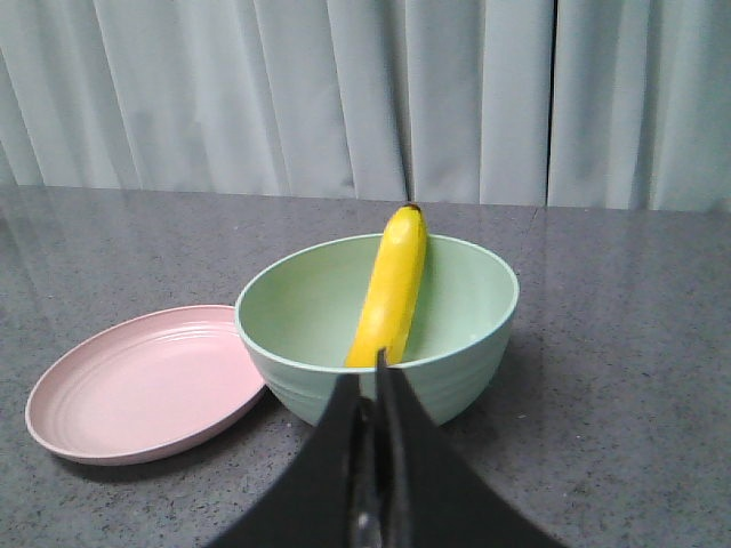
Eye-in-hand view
the spot at (200, 517) depth (from camera) (centimetres) ... 35.4
farthest of the spot at (222, 363) and the spot at (416, 154) ... spot at (416, 154)
sensor-to-spot at (372, 26) distance (centimetres) ... 75.5
lens-to-spot at (259, 145) distance (centimetres) ... 91.5
depth reading for the spot at (147, 336) (centimetres) ... 53.4
the spot at (259, 145)–the spot at (416, 154) distance (centimetres) ... 26.7
depth of the spot at (433, 39) (centimetres) ... 73.6
